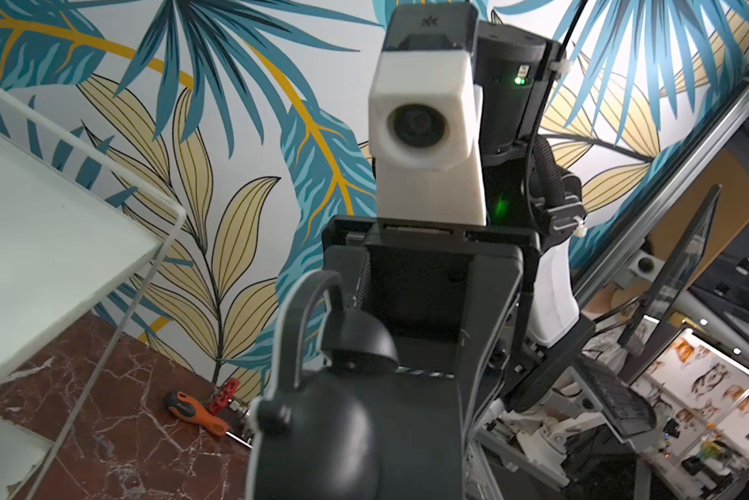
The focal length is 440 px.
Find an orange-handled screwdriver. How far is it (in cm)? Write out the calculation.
Position in the image: (184, 405)
Edge pixels: (166, 397), (228, 429)
Apparent size = √((228 − 166)² + (429 − 397)²) = 70 px
Real size ≈ 10.0 cm
Distance = focal length × real size ÷ apparent size = 440 × 10.0 ÷ 70 = 62.9 cm
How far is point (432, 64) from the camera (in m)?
0.142
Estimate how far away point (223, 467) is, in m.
0.627
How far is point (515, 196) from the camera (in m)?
0.283
